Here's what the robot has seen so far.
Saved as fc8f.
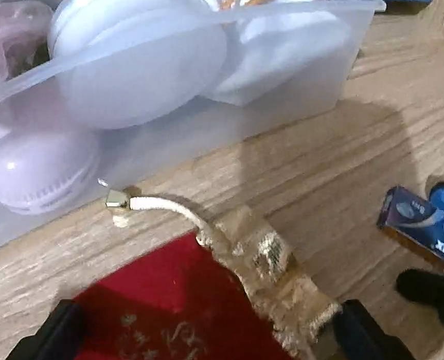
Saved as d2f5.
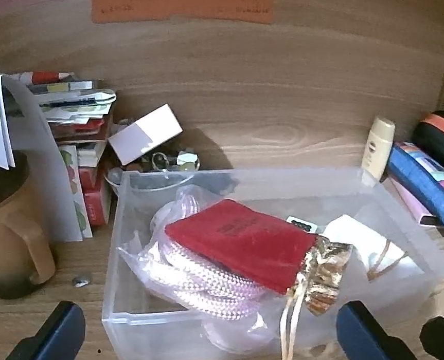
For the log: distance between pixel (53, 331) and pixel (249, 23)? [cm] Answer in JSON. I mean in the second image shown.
{"estimate_cm": 35.9}
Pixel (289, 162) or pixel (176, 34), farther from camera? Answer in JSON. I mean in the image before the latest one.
{"estimate": "pixel (289, 162)"}
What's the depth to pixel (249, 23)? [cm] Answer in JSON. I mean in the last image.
{"estimate_cm": 34.0}
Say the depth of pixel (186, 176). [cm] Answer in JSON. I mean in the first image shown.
{"estimate_cm": 14.5}
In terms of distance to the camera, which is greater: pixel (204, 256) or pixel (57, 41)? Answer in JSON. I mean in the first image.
{"estimate": "pixel (204, 256)"}
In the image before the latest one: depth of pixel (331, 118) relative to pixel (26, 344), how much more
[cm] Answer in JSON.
{"estimate_cm": 10.2}
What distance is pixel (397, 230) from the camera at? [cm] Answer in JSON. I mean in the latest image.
{"estimate_cm": 26.4}
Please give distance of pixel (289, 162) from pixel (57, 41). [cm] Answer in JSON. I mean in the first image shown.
{"estimate_cm": 11.4}
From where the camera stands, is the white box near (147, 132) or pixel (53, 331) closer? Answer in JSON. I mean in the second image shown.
{"estimate": "pixel (53, 331)"}
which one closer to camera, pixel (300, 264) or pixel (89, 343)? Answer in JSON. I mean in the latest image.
{"estimate": "pixel (300, 264)"}
